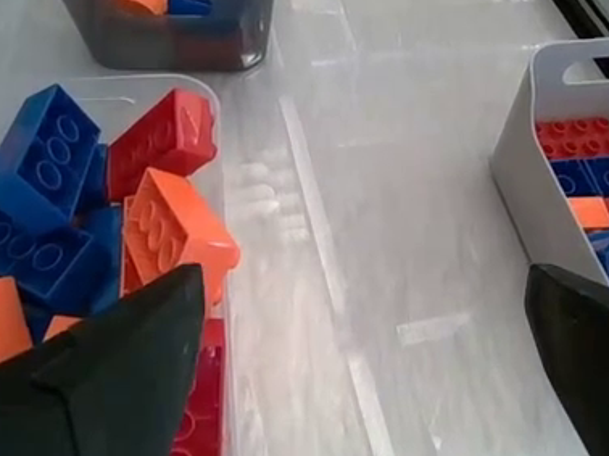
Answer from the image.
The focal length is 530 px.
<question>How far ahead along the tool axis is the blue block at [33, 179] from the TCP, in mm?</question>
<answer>Around 110 mm</answer>
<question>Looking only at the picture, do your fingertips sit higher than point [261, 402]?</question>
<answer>Yes</answer>
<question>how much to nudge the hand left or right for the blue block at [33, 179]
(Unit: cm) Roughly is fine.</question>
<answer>Left 13 cm</answer>
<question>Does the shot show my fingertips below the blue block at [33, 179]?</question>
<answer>Yes</answer>
